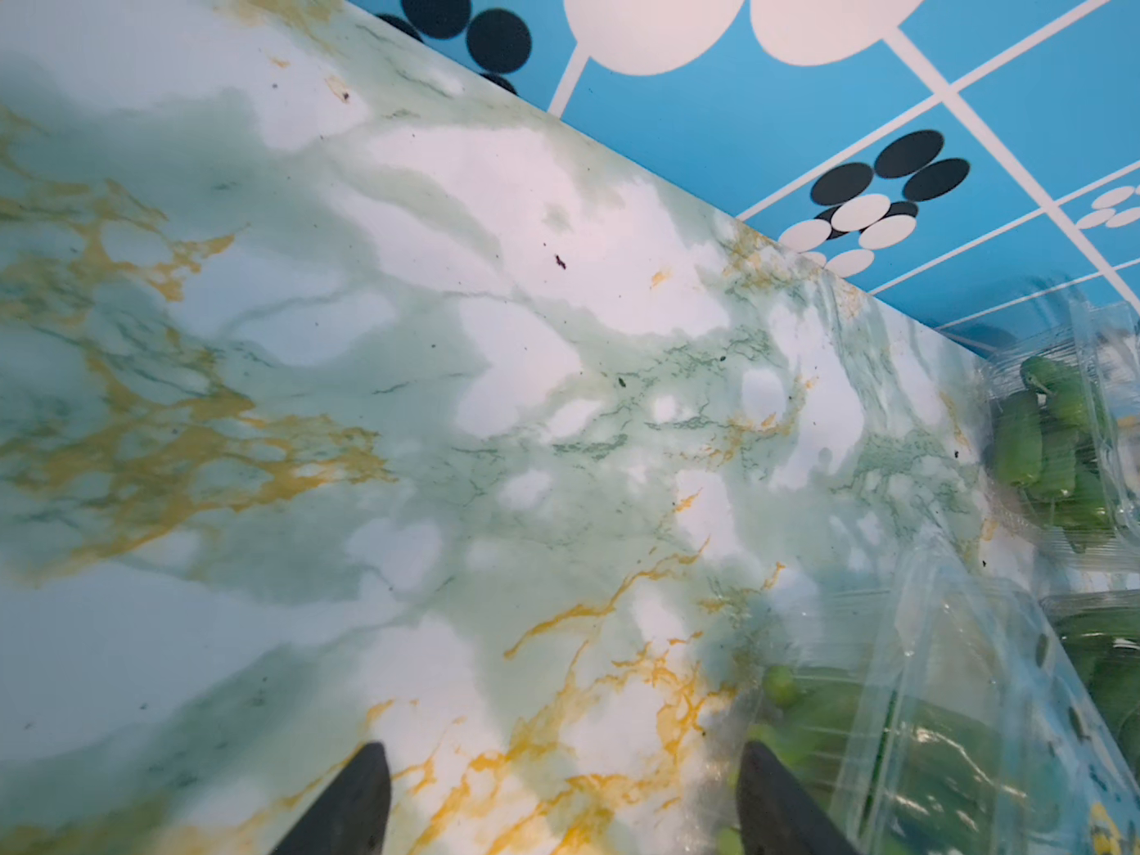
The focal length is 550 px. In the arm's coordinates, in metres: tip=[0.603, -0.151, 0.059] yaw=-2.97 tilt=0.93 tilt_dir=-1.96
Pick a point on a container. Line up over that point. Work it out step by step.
Container: at (1097, 444)
Spot straight below the gripper: (451, 737)
Error right in the image ≈ 0.374 m
Error up in the image ≈ 0.118 m
Image right, in the arm's axes = (cos(yaw), sin(yaw)) = (cos(-2.97), sin(-2.97)) = (-0.985, -0.171)
Image up, in the arm's axes = (-sin(yaw), cos(yaw)) = (0.171, -0.985)
Move = error right · image right + error up · image up = 0.374 · (-0.985, -0.171) + 0.118 · (0.171, -0.985) = (-0.348, -0.180) m
Goal = tip + move = (0.603, -0.151) + (-0.348, -0.180) = (0.255, -0.331) m
Distance to move = √((-0.348)² + (-0.180)²) = 0.392 m
Lined up to begin with (within 0.02 m)? 0.392 ≥ 0.02, so no
